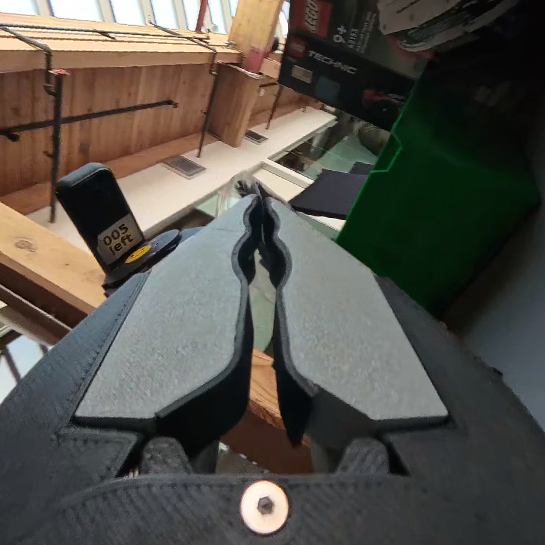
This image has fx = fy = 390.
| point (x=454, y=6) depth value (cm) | 31.9 |
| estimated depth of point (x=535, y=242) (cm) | 23.0 |
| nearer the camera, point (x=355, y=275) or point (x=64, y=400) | point (x=64, y=400) |
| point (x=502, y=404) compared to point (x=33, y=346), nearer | point (x=502, y=404) |
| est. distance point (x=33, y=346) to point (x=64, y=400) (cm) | 404.4 |
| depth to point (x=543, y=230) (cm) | 22.8 |
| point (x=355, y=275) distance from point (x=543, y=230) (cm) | 19.1 |
